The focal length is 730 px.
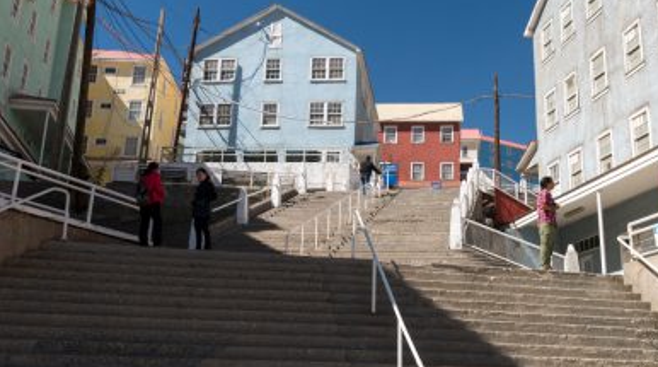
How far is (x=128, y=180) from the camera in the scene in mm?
30558

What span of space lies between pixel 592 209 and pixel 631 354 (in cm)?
1318

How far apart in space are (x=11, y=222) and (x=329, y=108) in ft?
95.6

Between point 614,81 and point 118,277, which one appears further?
point 614,81

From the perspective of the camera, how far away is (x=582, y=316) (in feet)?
34.8

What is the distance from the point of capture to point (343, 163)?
36383 millimetres

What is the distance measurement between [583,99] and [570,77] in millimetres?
1597

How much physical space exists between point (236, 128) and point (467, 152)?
106 ft

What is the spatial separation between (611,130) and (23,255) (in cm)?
1654

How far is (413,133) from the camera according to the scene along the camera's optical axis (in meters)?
55.0

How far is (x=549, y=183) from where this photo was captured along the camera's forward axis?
1331cm

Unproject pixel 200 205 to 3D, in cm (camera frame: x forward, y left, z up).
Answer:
(1411, 245, -42)

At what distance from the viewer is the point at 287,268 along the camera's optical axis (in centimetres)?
1137

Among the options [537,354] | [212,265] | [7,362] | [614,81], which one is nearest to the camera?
[7,362]

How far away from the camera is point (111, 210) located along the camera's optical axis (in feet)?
69.8

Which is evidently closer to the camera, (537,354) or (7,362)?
(7,362)

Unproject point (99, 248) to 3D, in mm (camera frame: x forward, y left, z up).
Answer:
(11545, 3539, -995)

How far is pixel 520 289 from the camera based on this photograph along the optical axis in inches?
448

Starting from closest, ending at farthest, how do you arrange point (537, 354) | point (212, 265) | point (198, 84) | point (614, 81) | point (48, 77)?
1. point (537, 354)
2. point (212, 265)
3. point (614, 81)
4. point (48, 77)
5. point (198, 84)

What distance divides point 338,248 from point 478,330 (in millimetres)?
6791

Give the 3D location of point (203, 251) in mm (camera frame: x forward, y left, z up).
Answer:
(11937, 2012, -1094)

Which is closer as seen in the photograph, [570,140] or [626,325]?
[626,325]

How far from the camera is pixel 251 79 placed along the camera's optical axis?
1589 inches
